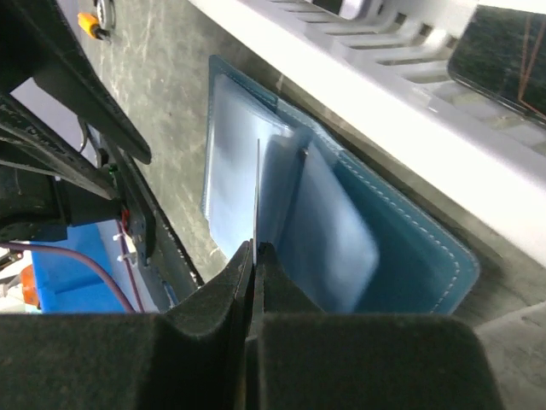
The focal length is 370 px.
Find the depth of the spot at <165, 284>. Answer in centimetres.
Roughly 36.5cm.
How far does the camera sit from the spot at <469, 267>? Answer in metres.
Around 0.100m.
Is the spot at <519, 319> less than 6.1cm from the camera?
No
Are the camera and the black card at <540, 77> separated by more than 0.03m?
Yes
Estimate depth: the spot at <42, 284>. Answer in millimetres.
Maybe 574mm.
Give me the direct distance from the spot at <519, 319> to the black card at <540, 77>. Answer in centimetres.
They're about 6.3cm apart.
